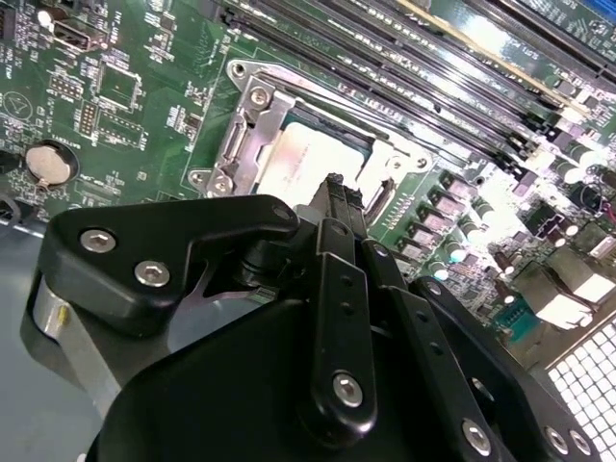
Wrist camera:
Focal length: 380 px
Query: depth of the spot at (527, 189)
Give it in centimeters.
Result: 18.9 centimeters.
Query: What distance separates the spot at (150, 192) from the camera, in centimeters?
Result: 19.3 centimeters.
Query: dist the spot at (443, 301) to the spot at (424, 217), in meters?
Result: 0.089 meters.
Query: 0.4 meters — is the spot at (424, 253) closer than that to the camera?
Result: Yes.
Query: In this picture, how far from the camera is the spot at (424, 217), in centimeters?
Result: 19.4 centimeters.
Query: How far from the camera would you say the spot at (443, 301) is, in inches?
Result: 4.4 inches.
